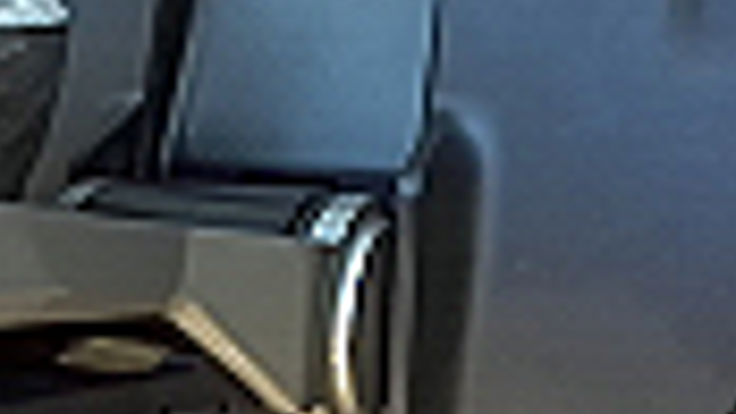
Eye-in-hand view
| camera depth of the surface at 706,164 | 0.375 m |
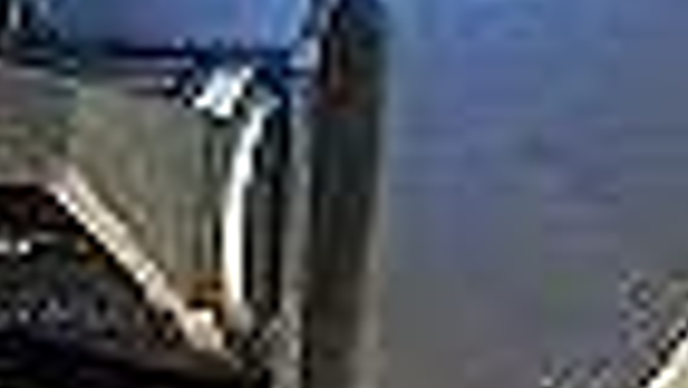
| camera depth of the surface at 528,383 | 0.391 m |
